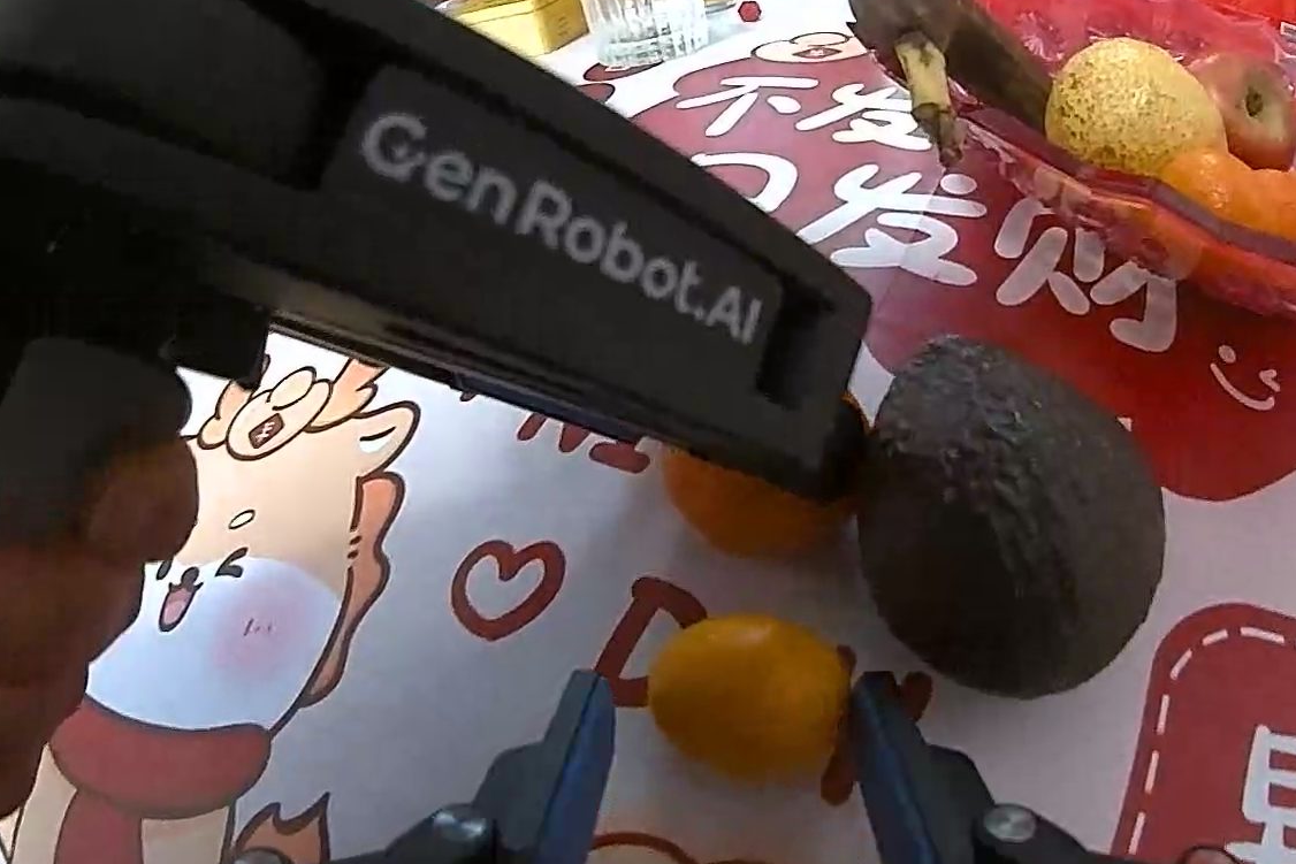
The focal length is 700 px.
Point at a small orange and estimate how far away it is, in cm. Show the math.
Pixel: (745, 697)
Edges: (726, 778), (765, 614)
Apparent size = √((765 - 726)² + (778 - 614)²) = 169 px
Actual size ≈ 3.0 cm
Distance = focal length · actual size / apparent size = 700 · 3.0 / 169 = 12.4 cm
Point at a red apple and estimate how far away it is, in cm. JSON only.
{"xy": [1251, 105], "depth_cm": 18.4}
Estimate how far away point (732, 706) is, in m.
0.12
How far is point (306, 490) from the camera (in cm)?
19.7
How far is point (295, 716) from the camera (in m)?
0.15
